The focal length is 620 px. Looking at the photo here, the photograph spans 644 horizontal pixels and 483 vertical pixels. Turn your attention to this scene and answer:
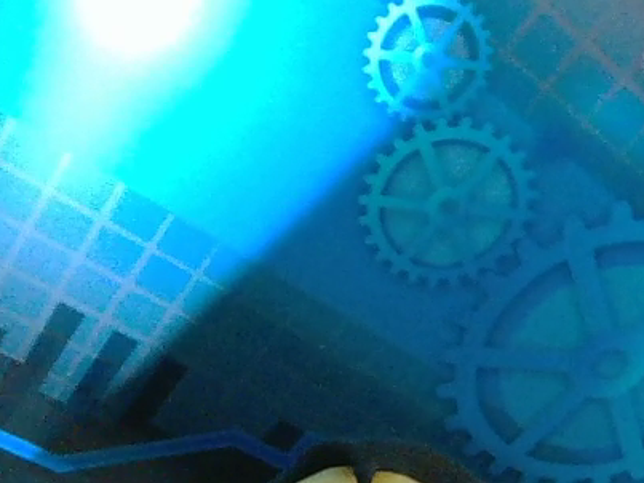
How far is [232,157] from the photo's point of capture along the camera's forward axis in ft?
1.36

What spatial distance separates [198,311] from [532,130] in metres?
0.27

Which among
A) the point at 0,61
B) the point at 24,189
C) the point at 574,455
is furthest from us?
the point at 574,455

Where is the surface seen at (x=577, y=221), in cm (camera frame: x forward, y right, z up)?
(44.0, 18.4, 1.4)

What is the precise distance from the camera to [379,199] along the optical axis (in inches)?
16.93

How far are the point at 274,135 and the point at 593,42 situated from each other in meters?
0.21

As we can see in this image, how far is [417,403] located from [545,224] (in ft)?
0.59

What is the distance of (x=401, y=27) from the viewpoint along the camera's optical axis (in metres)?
0.38

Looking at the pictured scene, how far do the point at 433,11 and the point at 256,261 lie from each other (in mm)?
202

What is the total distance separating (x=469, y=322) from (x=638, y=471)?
0.24 metres

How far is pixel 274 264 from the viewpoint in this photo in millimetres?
449

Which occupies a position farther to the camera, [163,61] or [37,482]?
[37,482]

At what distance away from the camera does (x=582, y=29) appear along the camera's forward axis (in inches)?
15.16

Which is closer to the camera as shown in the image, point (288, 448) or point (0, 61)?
point (0, 61)

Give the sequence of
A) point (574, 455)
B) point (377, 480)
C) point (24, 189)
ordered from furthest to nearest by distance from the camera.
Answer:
point (574, 455), point (24, 189), point (377, 480)

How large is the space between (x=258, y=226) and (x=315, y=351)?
0.11m

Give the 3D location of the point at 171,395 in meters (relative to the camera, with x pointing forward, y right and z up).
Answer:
(0.495, -0.119, -0.123)

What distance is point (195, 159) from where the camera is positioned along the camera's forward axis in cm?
41.5

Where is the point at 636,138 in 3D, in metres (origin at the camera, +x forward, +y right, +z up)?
(0.415, 0.214, 0.070)

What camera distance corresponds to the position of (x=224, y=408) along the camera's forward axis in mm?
502

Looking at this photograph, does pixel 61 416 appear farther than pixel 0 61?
Yes

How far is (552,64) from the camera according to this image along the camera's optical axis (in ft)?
1.29

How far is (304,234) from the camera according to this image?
0.44 meters
